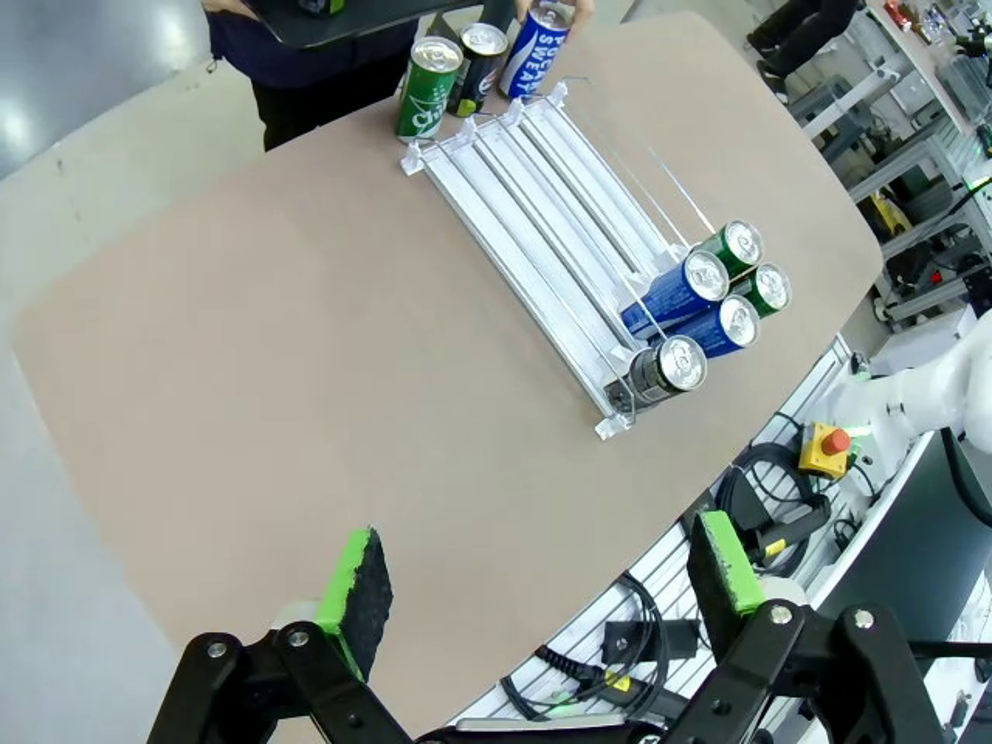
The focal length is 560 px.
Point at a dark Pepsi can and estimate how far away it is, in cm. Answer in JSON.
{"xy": [724, 329], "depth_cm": 50.0}
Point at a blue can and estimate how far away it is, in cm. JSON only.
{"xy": [698, 282], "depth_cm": 50.3}
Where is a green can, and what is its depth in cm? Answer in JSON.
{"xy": [436, 58], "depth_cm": 48.3}
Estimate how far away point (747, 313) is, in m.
0.513
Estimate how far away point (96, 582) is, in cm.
104.6
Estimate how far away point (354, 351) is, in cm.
53.8
